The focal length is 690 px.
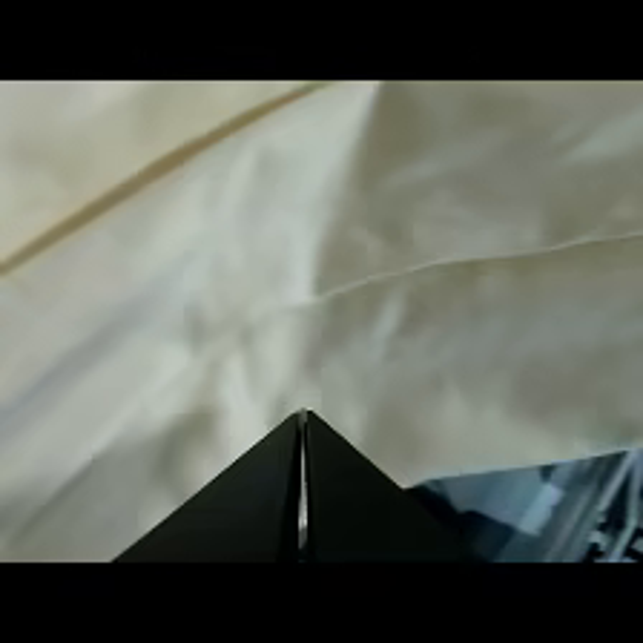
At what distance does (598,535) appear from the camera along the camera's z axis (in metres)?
0.572

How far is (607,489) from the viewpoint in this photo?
0.571 m

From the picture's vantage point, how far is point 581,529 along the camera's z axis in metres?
0.553
